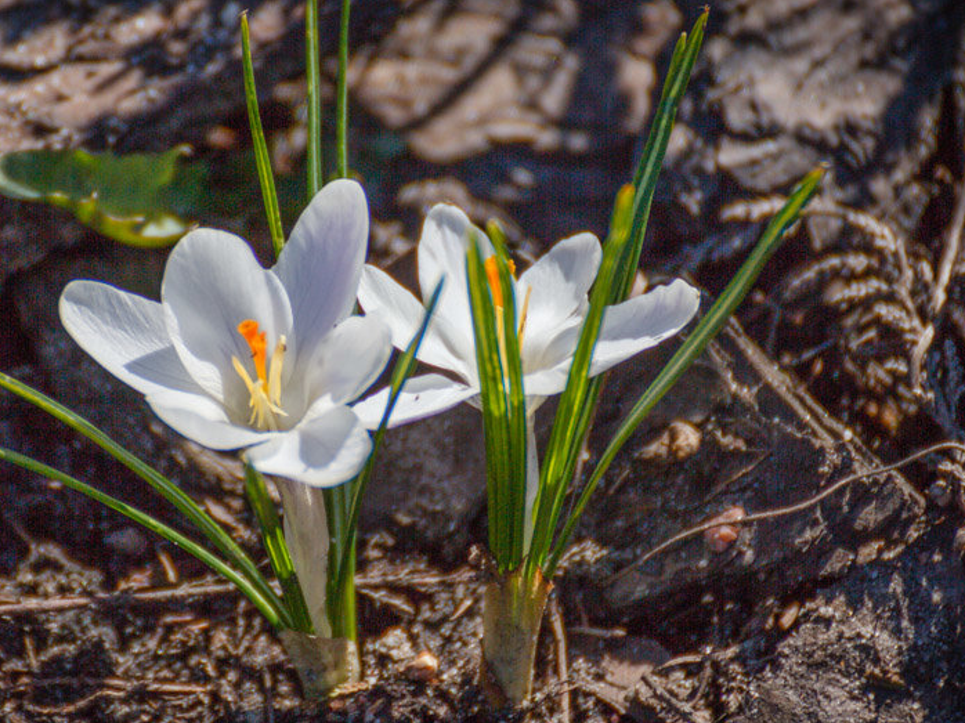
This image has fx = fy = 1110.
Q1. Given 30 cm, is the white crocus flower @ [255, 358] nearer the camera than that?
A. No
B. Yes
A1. B

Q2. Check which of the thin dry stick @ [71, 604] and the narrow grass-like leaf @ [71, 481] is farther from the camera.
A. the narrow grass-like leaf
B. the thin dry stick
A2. B

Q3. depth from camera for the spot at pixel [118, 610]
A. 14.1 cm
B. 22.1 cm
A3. B

